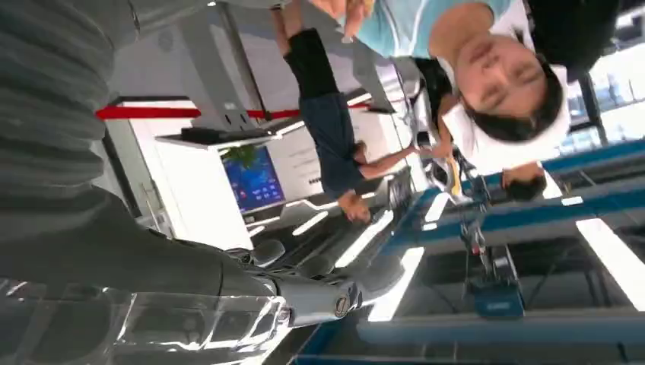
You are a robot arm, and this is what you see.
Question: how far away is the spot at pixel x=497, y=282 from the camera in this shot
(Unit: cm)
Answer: The spot at pixel x=497, y=282 is at a depth of 157.3 centimeters.

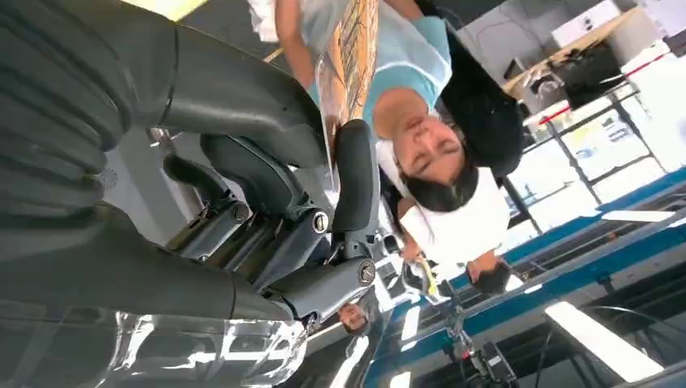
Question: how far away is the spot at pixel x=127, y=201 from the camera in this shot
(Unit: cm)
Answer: The spot at pixel x=127, y=201 is at a depth of 135.9 centimeters.

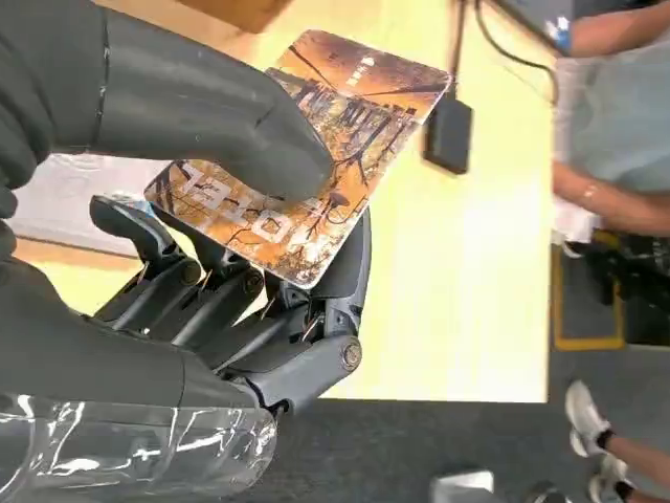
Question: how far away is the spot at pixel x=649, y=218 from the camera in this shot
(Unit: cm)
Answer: The spot at pixel x=649, y=218 is at a depth of 83.4 centimeters.

